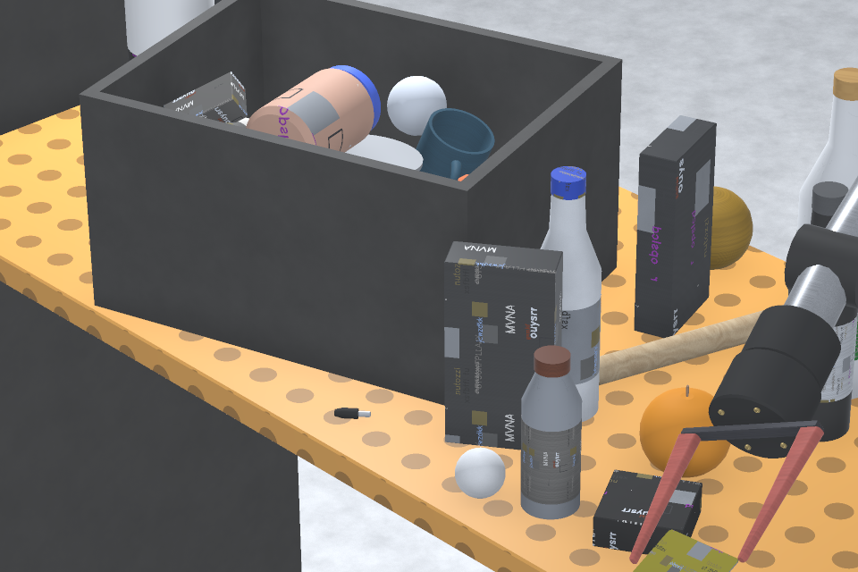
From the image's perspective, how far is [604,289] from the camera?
2.779m

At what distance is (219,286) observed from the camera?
267.0 centimetres

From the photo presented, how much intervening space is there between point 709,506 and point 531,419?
0.177m

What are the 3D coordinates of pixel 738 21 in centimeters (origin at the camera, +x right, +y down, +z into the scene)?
(57.5, -49.1, 544.2)

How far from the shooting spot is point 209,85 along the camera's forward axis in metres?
2.729

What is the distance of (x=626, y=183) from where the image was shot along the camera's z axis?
4.876 m

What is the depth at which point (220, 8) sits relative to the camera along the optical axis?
9.238 ft

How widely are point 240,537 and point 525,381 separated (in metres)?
1.140

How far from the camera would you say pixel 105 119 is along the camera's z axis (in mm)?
2649

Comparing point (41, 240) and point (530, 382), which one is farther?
point (41, 240)

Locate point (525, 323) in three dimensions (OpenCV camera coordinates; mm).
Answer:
(82, 31, 2469)

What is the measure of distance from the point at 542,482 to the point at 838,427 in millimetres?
290

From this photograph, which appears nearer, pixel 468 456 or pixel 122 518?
pixel 468 456

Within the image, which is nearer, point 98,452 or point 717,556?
point 717,556

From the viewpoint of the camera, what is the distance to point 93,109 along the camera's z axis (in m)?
2.651

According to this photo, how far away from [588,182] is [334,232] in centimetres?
27.0

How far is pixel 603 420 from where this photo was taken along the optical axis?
2574 mm
